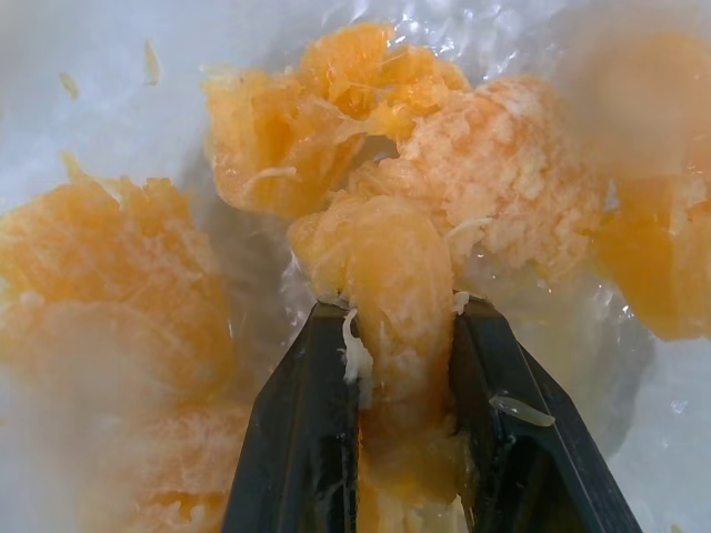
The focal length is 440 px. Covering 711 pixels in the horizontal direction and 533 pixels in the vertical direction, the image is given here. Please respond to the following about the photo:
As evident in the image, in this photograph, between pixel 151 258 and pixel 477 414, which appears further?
pixel 151 258

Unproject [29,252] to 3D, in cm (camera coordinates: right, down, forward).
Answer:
(-6.5, -0.3, 8.7)

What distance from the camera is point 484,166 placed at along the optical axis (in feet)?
0.30

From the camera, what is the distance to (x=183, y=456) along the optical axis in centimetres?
8.9

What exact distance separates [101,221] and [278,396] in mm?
59

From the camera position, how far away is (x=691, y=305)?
0.09m

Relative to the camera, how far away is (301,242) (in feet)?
0.29

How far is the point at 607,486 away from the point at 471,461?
0.02 meters

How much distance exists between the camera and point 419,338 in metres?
0.07

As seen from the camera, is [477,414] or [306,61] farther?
[306,61]

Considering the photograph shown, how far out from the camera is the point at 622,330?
0.12 m

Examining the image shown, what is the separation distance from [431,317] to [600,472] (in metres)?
0.03

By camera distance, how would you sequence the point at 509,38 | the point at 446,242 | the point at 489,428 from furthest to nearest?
1. the point at 509,38
2. the point at 446,242
3. the point at 489,428

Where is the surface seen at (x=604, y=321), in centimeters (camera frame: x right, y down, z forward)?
(6.7, 1.4, 11.6)

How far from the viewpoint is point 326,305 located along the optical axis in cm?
7.8

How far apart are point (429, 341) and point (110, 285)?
66mm

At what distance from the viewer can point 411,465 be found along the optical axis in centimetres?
7.7

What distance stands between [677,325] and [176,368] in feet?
0.37

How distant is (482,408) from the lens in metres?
0.06

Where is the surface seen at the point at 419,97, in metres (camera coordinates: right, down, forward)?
(0.015, -0.039, 0.098)

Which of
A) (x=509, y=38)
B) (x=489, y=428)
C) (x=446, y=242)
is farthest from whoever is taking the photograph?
(x=509, y=38)

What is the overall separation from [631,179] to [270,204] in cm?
8.1
